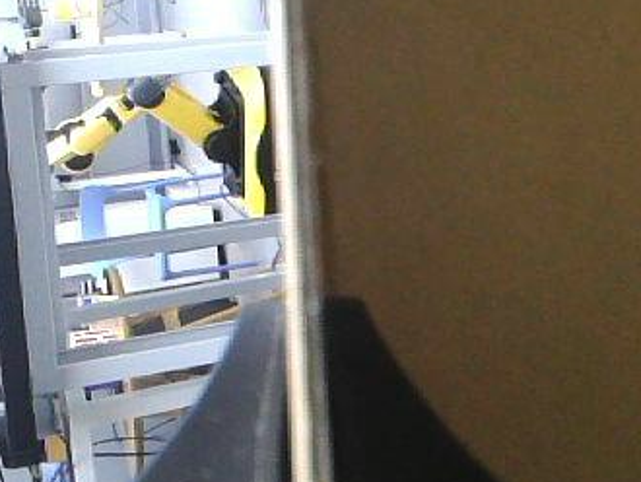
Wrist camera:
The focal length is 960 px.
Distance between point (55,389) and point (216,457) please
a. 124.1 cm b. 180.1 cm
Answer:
b
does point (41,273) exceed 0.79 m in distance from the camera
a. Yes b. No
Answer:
a
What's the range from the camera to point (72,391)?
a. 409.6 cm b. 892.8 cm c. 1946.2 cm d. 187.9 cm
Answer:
d
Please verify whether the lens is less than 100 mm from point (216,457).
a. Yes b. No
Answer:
a
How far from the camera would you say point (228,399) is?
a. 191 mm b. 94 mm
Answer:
b
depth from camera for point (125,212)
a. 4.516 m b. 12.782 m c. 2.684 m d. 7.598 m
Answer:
a
